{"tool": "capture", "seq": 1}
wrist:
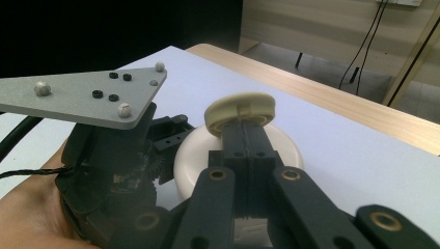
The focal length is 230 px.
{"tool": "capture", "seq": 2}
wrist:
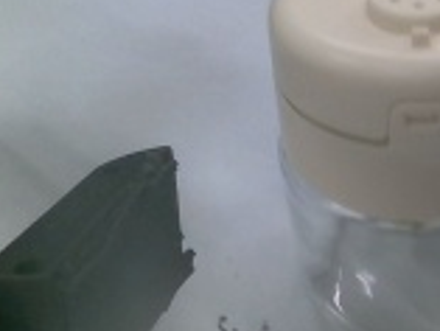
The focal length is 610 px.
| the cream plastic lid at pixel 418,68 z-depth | 12.5 centimeters |
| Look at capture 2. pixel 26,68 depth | 38.6 centimeters |
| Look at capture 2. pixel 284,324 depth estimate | 21.8 centimeters |
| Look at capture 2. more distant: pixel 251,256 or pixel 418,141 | Pixel 251,256 |
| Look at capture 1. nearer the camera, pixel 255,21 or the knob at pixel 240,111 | The knob at pixel 240,111 |
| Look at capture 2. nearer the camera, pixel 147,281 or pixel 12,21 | Pixel 147,281 |
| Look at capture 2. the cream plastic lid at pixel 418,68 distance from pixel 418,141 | 1.7 centimeters |
